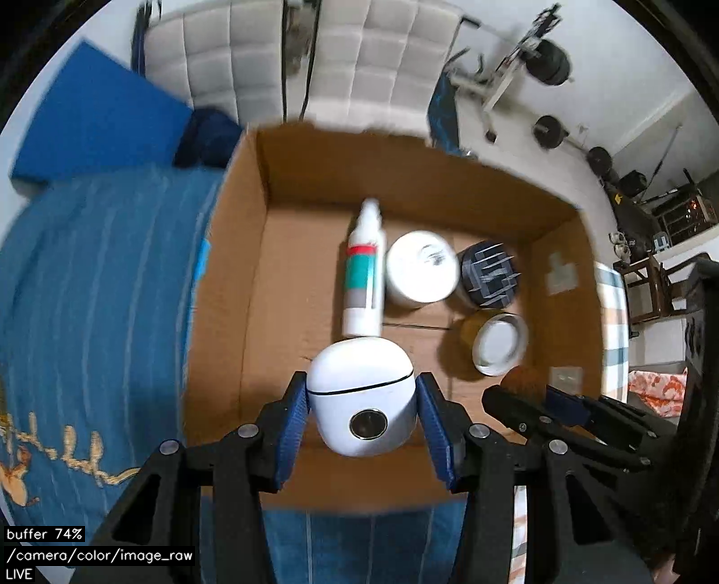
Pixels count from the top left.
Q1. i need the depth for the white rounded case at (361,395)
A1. Approximately 3.9 inches.

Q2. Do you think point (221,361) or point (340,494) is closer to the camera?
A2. Point (340,494) is closer.

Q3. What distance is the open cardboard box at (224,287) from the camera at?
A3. The depth is 6.9 inches.

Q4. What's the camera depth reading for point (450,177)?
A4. The camera is 8.5 inches from point (450,177).

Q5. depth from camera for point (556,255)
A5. That's 10.2 inches.

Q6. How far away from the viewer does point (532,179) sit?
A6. 54.9 inches or so.

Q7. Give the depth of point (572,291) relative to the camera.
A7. Roughly 9.2 inches from the viewpoint.

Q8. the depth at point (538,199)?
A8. Close to 8.7 inches.

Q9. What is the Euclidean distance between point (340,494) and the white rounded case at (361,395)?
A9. It comes to 3.6 inches.

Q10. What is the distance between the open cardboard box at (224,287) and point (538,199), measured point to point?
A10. Roughly 11.4 inches in a straight line.

